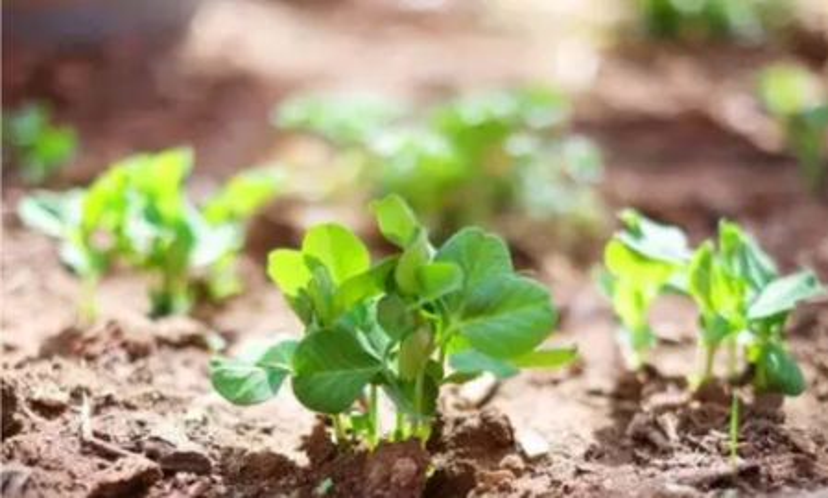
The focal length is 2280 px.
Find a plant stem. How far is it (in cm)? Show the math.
Position in the image: (734, 430)
Endpoints: (734, 391), (734, 471)
Size in the image = 471 − 391 = 80 px
Real size ≈ 2.6 cm
Depth = focal length × real size / size in the image = 2280 × 2.6 / 80 = 74.1 cm
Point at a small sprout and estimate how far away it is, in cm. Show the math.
Position in the image: (395, 325)
Endpoints: (214, 362), (546, 292)
Size in the image = √((546 − 214)² + (362 − 292)²) = 339 px
Real size ≈ 10.5 cm
Depth = focal length × real size / size in the image = 2280 × 10.5 / 339 = 70.6 cm
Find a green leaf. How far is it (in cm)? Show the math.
Position in the image: (508, 316)
Endpoints: (458, 327), (552, 307)
Size in the image = √((552 − 458)² + (327 − 307)²) = 96 px
Real size ≈ 2.9 cm
Depth = focal length × real size / size in the image = 2280 × 2.9 / 96 = 68.9 cm
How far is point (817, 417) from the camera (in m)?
0.766
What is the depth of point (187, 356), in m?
0.818
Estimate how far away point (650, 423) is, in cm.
76.0
